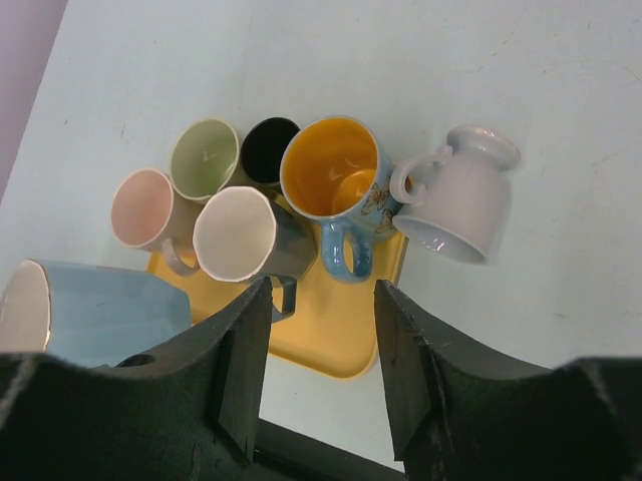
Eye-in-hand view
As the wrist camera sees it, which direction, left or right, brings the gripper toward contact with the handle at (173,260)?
Left.
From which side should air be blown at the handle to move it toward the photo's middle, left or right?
Left.
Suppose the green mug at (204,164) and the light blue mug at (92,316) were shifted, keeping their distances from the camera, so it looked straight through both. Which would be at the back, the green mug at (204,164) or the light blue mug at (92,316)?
The green mug.
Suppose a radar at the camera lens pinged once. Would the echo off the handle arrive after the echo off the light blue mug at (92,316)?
Yes.
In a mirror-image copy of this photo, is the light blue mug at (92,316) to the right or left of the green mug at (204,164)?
Right.
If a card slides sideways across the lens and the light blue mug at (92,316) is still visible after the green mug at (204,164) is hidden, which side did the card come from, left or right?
Right.
